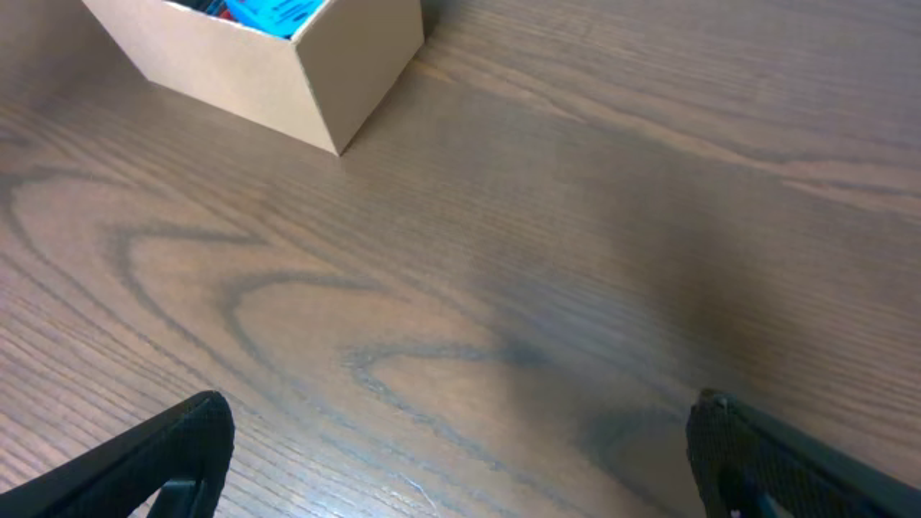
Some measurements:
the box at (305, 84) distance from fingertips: 10 inches
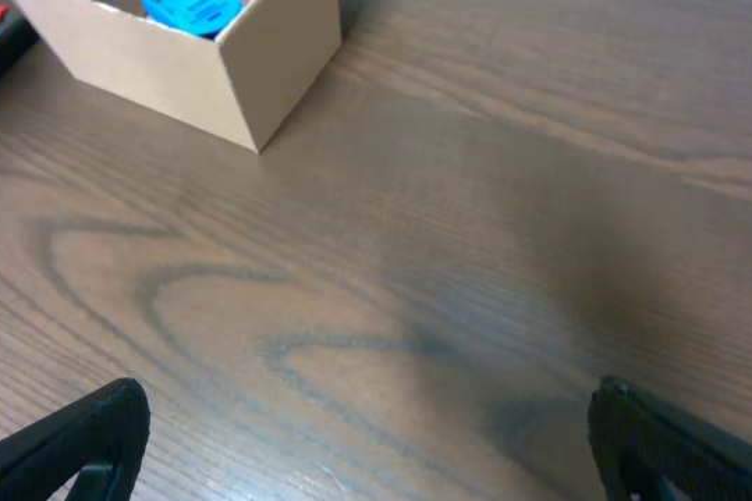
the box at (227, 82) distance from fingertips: 10 inches
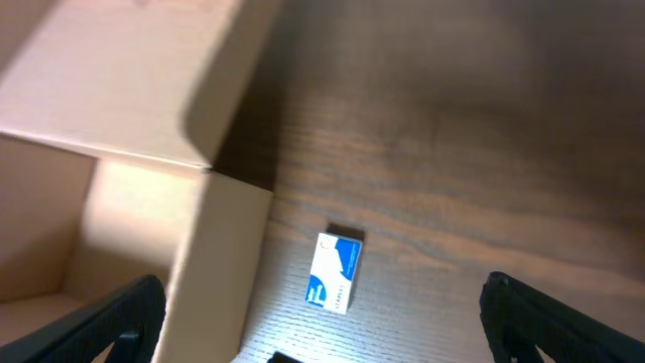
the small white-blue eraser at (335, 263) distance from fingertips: 6 inches
